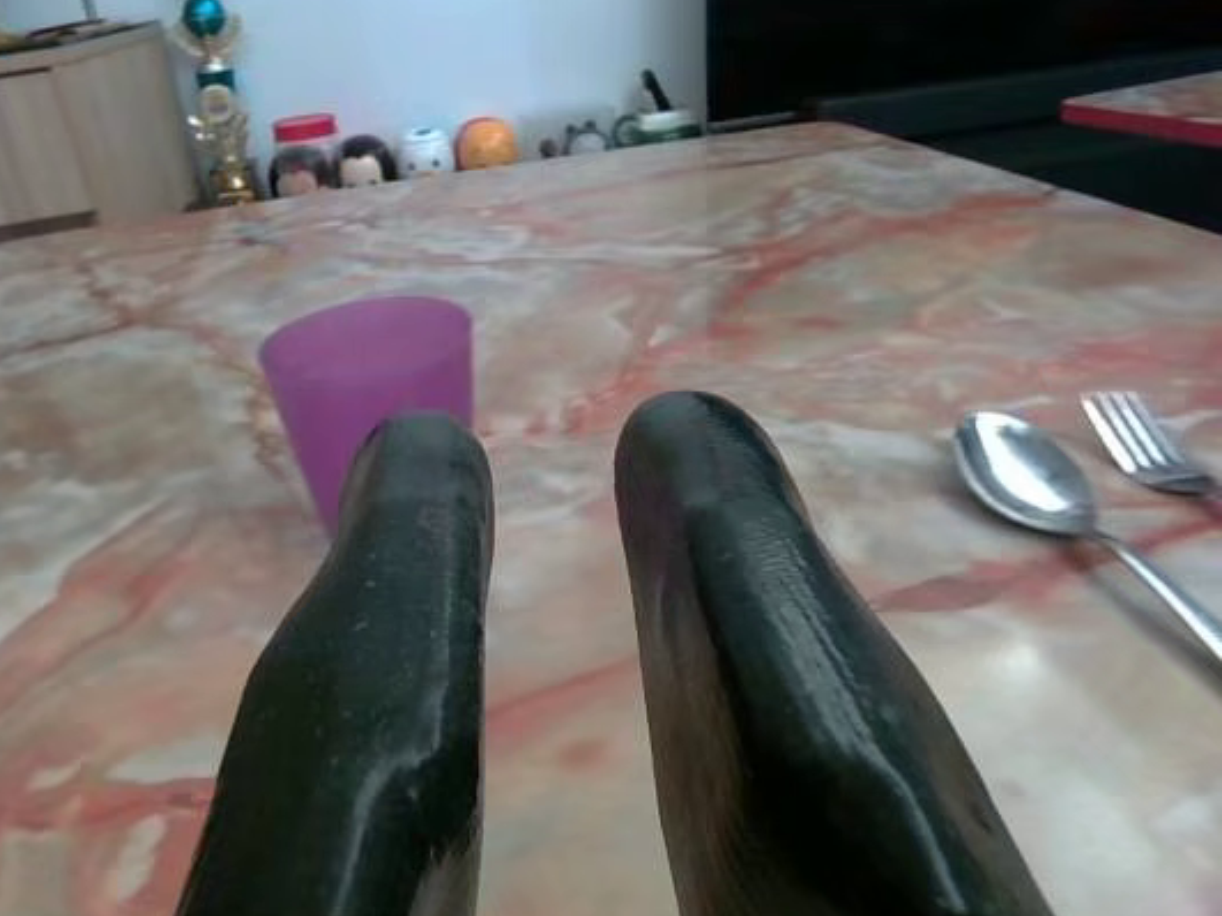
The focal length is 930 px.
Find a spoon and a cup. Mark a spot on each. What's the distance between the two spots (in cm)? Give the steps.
Spoon: at (1039, 482), depth ≈ 31.3 cm
Cup: at (369, 392), depth ≈ 29.3 cm
Gap in the image plane ≈ 22.6 cm
Depth gap = 31.3 − 29.3 = 2.0 cm
Straight-line distance = √(gap in the image plane² + depth gap²) = √(22.6² + 2.0²) = 22.7 cm
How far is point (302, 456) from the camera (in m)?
0.319
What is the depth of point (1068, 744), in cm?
23.4
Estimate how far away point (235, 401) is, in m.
0.493
